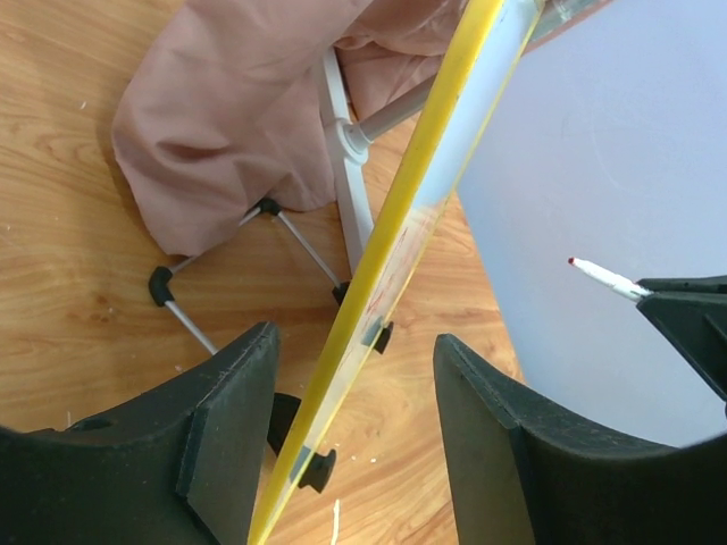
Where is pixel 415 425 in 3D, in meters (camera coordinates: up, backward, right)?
(-0.150, -0.479, 0.050)

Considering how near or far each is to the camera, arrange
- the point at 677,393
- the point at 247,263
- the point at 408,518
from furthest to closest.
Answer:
the point at 677,393 → the point at 408,518 → the point at 247,263

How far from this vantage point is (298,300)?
40.4cm

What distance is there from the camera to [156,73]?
0.27m

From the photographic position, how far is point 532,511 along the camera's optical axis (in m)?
0.07

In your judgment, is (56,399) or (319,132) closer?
(56,399)

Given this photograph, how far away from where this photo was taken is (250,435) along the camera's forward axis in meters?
0.12

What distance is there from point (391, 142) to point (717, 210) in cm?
50.0

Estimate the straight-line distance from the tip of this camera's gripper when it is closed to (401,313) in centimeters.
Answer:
39.5

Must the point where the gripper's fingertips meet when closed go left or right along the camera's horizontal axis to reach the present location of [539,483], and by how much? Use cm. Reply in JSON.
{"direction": "right", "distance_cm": 2.6}

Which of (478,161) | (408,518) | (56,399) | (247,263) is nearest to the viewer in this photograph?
(56,399)

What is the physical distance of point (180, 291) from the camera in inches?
12.25

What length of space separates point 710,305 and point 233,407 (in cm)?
28.5

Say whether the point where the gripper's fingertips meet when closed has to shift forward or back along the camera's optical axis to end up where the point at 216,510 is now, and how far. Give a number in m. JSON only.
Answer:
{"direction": "back", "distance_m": 0.061}

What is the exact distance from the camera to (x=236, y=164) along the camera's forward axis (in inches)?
13.06

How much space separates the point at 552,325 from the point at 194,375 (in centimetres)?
83.7

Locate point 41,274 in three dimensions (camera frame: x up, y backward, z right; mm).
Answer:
(-1, -244, -164)

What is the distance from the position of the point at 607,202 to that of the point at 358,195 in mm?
508

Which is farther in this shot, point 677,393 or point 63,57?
point 677,393

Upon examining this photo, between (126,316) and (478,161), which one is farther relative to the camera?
(478,161)

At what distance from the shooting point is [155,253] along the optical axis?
0.31 m

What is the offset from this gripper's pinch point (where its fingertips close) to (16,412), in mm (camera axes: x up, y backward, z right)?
(-42, -63, -151)

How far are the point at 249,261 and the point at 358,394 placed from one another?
0.15 m

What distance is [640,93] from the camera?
79.7 centimetres

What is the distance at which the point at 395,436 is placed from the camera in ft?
1.46

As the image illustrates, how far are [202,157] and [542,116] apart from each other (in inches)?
29.03

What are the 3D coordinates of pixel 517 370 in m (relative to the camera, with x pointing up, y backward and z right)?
(-0.160, -0.799, 0.250)
